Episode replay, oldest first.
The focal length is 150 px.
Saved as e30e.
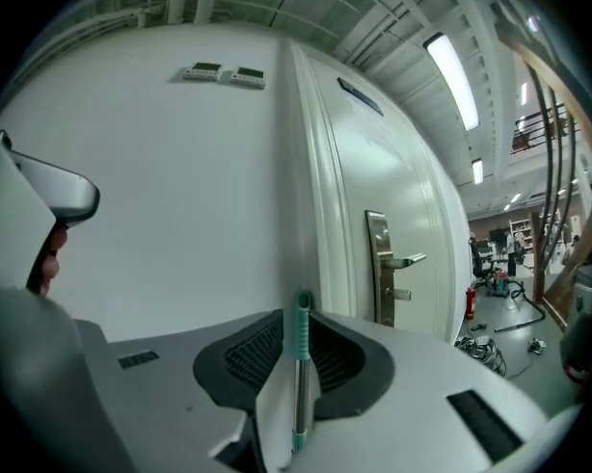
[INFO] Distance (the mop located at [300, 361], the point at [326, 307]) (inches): 4.0
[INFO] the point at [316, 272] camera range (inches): 8.1
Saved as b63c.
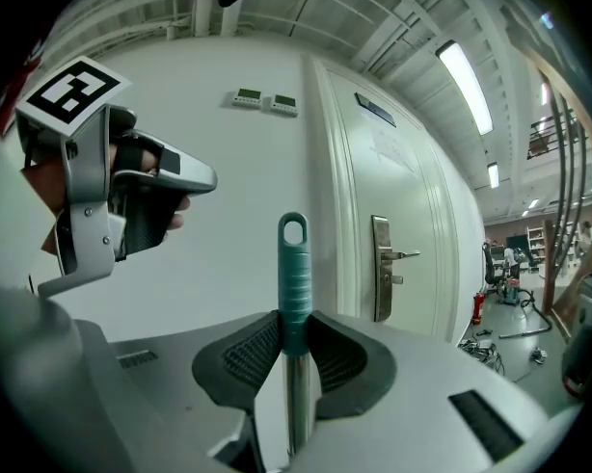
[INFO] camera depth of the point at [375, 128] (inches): 21.4
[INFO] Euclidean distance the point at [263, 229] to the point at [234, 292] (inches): 5.4
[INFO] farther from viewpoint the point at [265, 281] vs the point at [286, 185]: point at [286, 185]
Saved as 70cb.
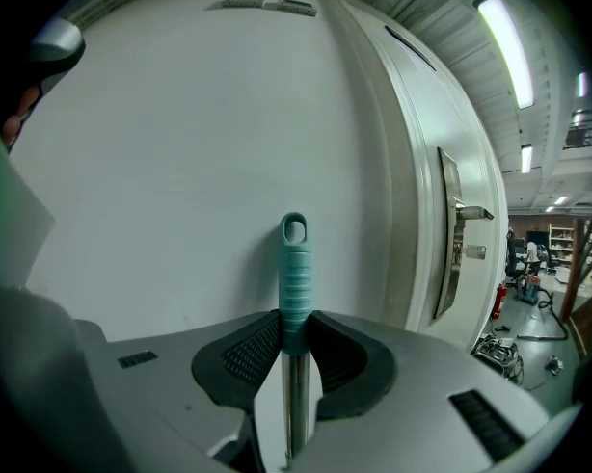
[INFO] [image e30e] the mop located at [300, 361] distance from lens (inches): 7.4
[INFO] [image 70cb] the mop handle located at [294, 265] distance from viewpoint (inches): 4.0
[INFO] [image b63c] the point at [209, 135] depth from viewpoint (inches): 11.0
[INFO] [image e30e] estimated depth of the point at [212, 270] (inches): 6.6
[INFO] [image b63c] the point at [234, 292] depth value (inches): 10.1
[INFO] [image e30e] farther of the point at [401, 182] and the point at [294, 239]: point at [401, 182]
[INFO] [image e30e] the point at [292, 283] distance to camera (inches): 8.3
